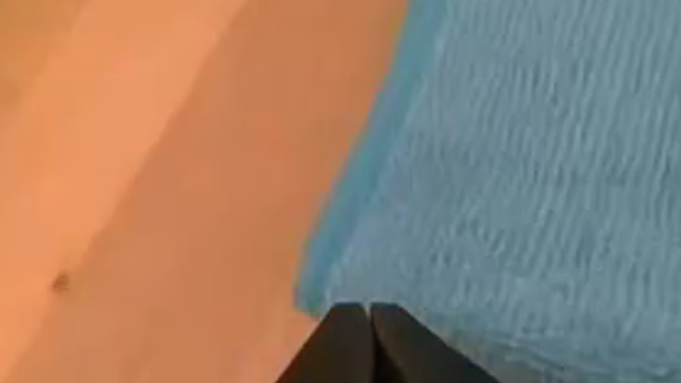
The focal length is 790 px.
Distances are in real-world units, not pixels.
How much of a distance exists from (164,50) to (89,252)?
0.05m

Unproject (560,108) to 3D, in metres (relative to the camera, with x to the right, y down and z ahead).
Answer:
(0.039, -0.015, 0.146)

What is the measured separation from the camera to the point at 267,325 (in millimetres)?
145

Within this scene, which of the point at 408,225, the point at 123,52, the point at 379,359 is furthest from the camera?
the point at 123,52

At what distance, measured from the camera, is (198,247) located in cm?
15.8

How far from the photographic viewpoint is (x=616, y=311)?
12.5 cm

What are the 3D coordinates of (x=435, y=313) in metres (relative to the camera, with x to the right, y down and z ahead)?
(0.016, 0.020, 0.132)

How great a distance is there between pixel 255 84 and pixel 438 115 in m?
0.04

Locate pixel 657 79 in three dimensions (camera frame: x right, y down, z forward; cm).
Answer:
(5.6, -2.0, 14.4)

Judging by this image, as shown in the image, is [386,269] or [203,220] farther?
[203,220]

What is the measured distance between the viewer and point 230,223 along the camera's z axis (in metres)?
0.16

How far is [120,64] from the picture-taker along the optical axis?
0.19 meters

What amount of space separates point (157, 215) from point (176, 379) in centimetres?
3.7

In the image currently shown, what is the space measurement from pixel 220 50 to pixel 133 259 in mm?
54

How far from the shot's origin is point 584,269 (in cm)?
13.0

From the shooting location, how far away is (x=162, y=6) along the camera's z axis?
7.74 inches

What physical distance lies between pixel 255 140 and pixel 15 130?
0.220 feet

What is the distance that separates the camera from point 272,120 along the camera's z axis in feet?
0.55

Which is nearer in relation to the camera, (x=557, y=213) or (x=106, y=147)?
(x=557, y=213)

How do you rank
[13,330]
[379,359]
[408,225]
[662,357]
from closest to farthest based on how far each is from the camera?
[379,359] < [662,357] < [408,225] < [13,330]

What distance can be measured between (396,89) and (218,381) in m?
0.07

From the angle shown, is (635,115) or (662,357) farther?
(635,115)

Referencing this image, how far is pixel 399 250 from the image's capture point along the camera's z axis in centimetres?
13.9
